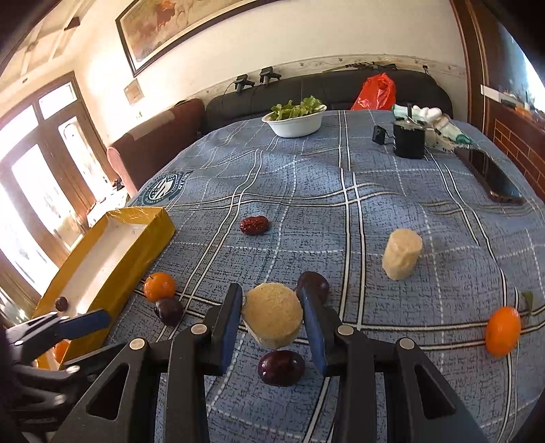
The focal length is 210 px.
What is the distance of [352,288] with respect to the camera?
15.9 cm

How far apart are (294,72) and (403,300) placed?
5.542 feet

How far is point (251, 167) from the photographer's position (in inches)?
14.10

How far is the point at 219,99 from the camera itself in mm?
1396

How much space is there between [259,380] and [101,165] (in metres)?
3.60

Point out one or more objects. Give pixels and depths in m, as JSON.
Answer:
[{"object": "yellow-rimmed white cardboard tray", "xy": [136, 252], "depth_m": 0.222}, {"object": "blue checked tablecloth", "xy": [341, 191], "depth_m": 0.233}, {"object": "dark purple plum", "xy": [281, 367], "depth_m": 0.107}, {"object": "pale round banana slice", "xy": [273, 315], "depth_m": 0.107}]

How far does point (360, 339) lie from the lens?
0.07 m

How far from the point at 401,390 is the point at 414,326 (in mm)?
100

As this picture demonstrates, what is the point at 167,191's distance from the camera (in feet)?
1.35

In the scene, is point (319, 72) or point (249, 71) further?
point (249, 71)

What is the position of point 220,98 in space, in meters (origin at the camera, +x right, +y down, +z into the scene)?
(-0.393, -1.098, 1.394)

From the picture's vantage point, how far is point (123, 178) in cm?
117.6

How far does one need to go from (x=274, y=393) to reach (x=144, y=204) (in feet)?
1.44

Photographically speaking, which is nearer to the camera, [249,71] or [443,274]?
[443,274]

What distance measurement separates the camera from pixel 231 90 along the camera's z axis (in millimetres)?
1411

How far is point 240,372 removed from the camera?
132 millimetres

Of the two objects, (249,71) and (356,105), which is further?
(249,71)

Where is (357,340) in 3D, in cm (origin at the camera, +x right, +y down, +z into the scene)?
(3.5, 4.2, 7.1)
